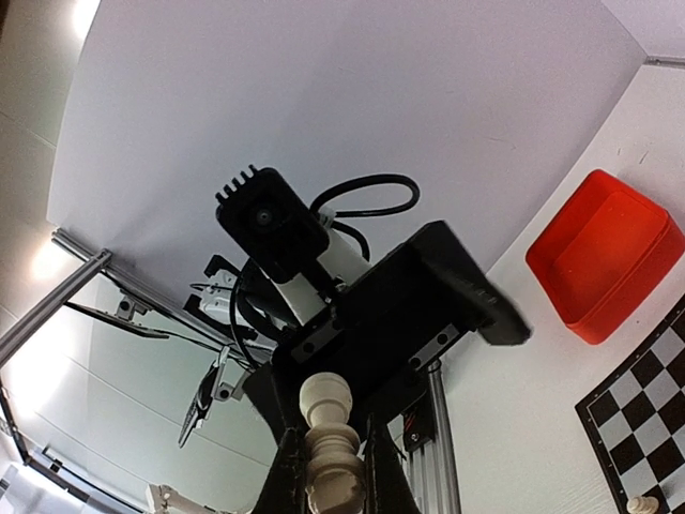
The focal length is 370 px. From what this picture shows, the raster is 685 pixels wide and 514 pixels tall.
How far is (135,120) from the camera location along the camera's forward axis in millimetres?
621

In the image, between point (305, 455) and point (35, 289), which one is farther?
point (35, 289)

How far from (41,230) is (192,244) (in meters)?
0.905

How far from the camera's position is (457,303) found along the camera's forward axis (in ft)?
0.594

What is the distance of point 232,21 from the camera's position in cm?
52.8

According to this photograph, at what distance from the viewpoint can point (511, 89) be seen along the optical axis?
1.780ft

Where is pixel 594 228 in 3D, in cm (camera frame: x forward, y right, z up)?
(45.6, 38.8, 4.3)

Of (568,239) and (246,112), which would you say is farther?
(246,112)

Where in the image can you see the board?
[642,423]

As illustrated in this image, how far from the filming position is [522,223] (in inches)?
25.59

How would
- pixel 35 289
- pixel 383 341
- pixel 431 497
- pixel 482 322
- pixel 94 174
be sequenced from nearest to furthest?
pixel 482 322 → pixel 383 341 → pixel 431 497 → pixel 94 174 → pixel 35 289

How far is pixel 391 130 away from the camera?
1.969ft

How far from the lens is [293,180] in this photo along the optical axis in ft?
2.149

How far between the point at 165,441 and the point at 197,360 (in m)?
0.787

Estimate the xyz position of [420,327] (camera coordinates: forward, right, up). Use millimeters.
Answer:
(190, 45, -37)

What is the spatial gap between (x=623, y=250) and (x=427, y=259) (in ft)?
1.350

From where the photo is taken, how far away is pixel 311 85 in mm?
576

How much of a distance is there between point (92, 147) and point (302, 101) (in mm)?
471
